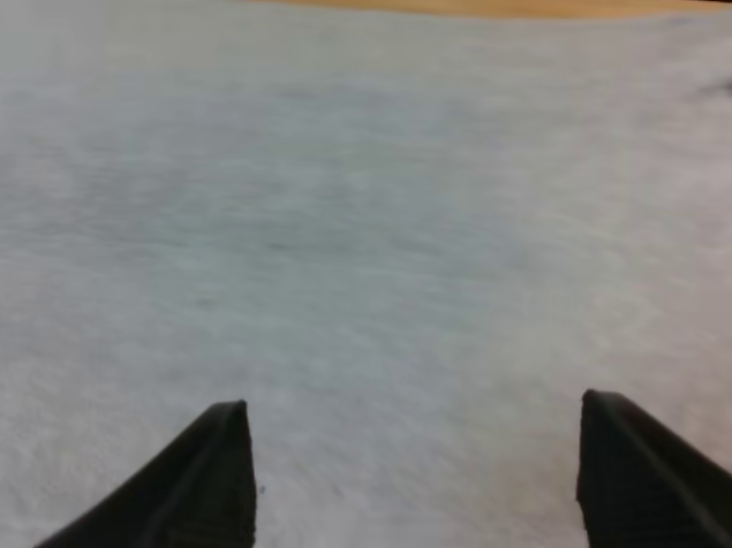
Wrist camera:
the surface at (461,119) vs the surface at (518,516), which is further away surface at (461,119)
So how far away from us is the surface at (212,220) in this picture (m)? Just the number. 0.41
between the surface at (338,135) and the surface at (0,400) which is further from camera surface at (338,135)
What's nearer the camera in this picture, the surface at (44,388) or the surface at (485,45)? surface at (44,388)
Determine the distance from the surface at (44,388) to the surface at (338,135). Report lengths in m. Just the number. 0.22
